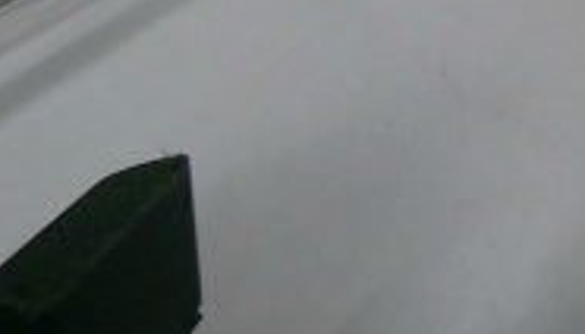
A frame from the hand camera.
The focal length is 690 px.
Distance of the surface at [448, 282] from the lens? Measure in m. 0.140
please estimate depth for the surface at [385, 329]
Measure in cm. 13.5
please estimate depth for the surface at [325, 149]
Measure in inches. 6.3
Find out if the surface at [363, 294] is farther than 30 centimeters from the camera no
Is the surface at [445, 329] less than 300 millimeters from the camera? yes
